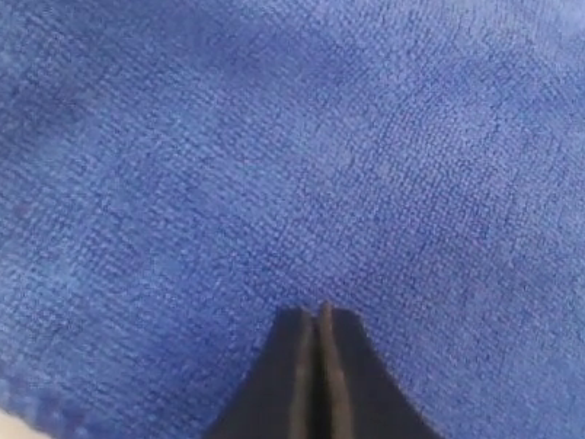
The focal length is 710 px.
1. If I'm looking through this camera, how far away is the spot at (x=131, y=180)? Round it. Tell me briefly.
Estimated at 12 centimeters.
2. How far from the camera would you say the blue towel at (x=425, y=102) is? Round it. Tell me briefly.
14 centimeters, roughly.
3. Find the depth of the spot at (x=363, y=185). Round it. Tell me briefly.
It's about 14 centimeters away.
4. Say the depth of the spot at (x=34, y=291). Round it. Tell me briefly.
The depth is 11 centimeters.
5. Can you tell how far the spot at (x=63, y=240) is from the camera? Round it. Tell me briefly.
The spot at (x=63, y=240) sits about 12 centimeters away.
6. Is the spot at (x=220, y=47) more than 8 centimeters from where the picture was taken? True or false?
True.
7. Give the depth of the spot at (x=26, y=438) relative to the camera. Round it. Tell me briefly.
The depth is 12 centimeters.
